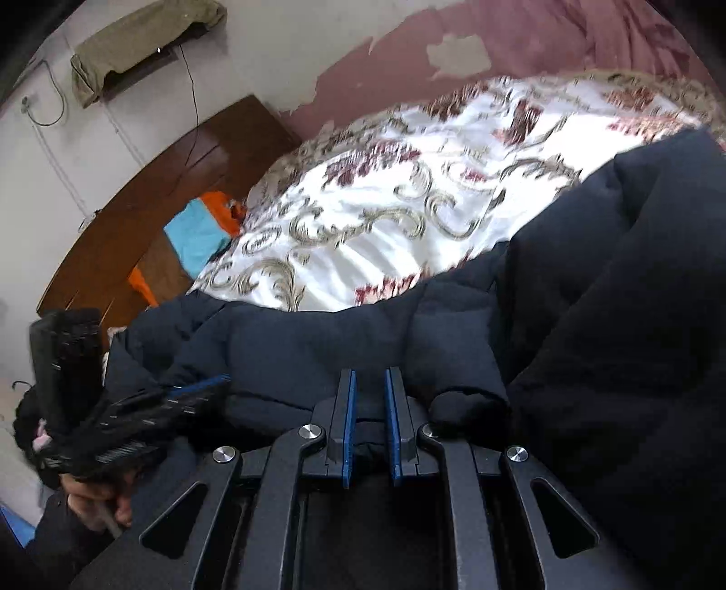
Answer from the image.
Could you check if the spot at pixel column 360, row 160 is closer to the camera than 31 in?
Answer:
yes
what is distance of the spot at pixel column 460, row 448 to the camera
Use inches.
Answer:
That's 2.5 in.
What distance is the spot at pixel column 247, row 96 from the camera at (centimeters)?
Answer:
It's roughly 102.0 cm from the lens.
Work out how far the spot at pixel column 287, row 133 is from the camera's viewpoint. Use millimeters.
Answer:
1194 mm.
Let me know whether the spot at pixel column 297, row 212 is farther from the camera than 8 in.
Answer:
yes
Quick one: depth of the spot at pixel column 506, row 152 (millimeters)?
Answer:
Estimated at 306 mm.
